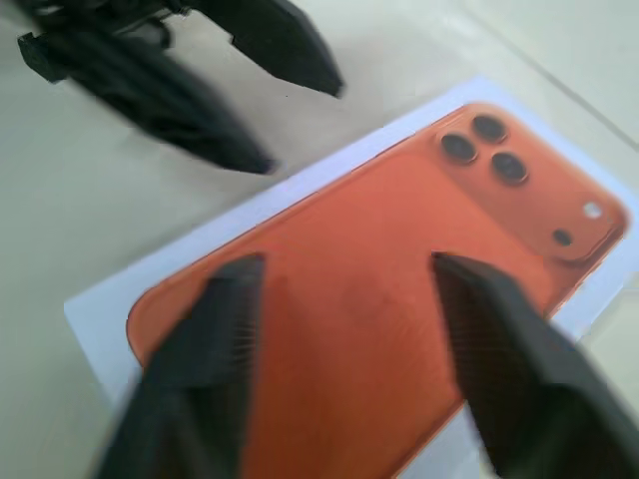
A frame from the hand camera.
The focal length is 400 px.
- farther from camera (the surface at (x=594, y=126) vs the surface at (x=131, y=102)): the surface at (x=594, y=126)
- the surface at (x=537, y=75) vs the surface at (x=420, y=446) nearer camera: the surface at (x=420, y=446)
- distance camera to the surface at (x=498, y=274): 7.8 cm
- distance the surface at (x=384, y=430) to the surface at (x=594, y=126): 21.3 cm
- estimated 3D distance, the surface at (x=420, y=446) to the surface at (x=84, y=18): 15.0 cm
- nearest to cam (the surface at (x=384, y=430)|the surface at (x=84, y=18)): the surface at (x=384, y=430)
